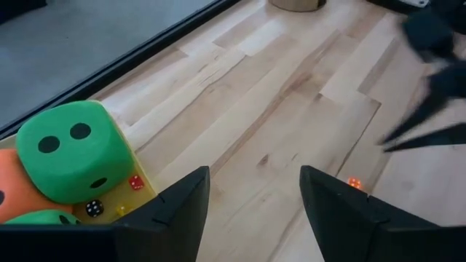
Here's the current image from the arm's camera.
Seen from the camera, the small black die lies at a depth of 26.7 centimeters.
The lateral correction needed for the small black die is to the left.
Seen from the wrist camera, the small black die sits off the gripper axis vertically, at 11.5 centimeters down.
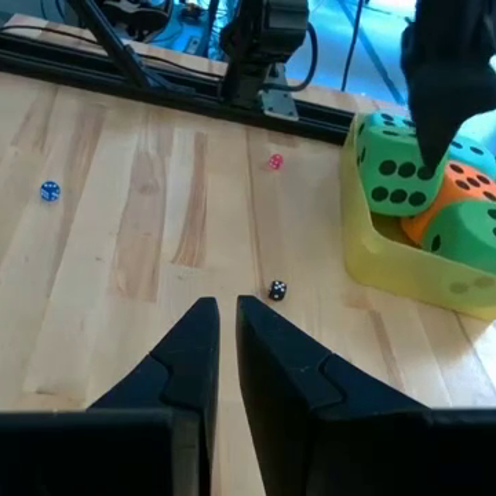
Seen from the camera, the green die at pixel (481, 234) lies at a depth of 41.7 centimeters.
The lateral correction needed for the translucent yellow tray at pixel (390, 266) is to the right.
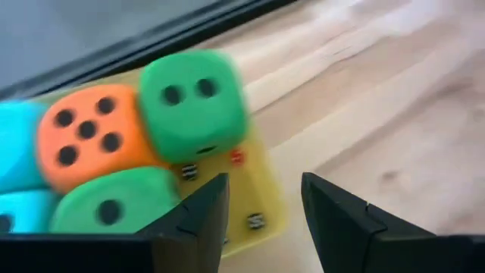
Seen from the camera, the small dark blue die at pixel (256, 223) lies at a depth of 23.7 centimeters.
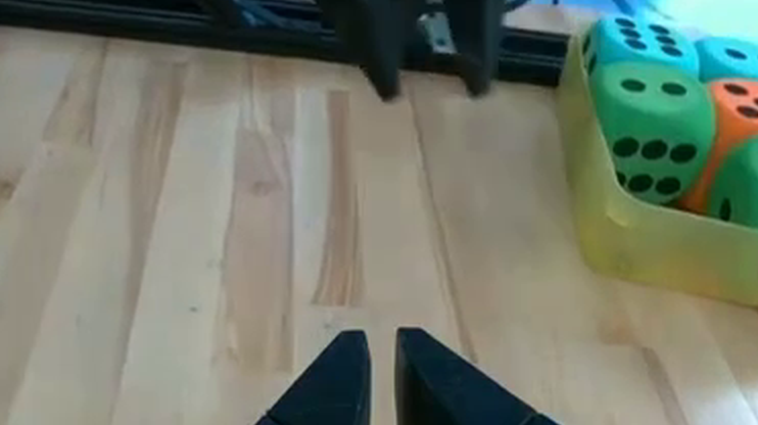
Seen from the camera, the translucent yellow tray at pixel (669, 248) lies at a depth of 41.3 centimeters.
